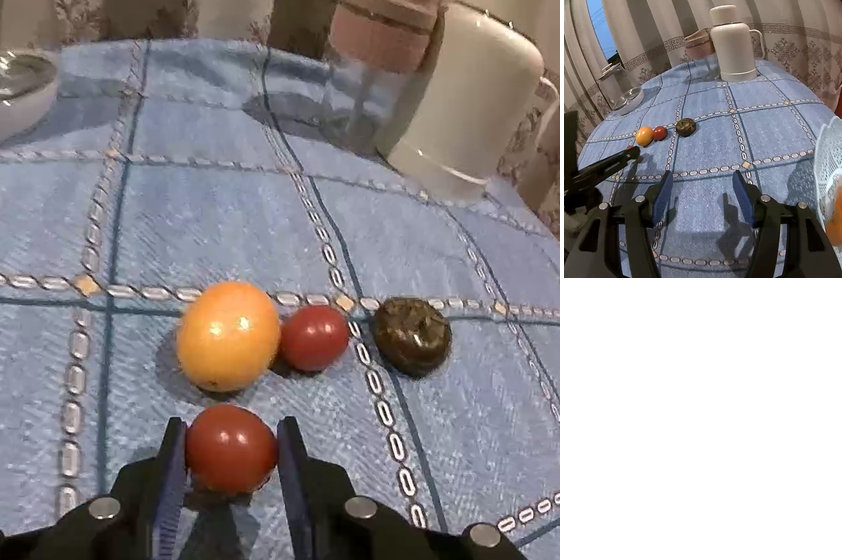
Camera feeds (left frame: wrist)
Input: Can you estimate how far pixel <25, 446> is from the dark wrinkled fruit at pixel <413, 335>?
Output: 16.8 centimeters
Input: From where this photo was taken, how far away is the orange fruit at pixel <228, 335>?
Output: 14.1 centimeters
Input: Find the depth of the dark wrinkled fruit at pixel <413, 335>.
Output: 18.5 centimeters
Input: Along the viewing direction, how far away is pixel <358, 400>?
Output: 17.1 centimeters
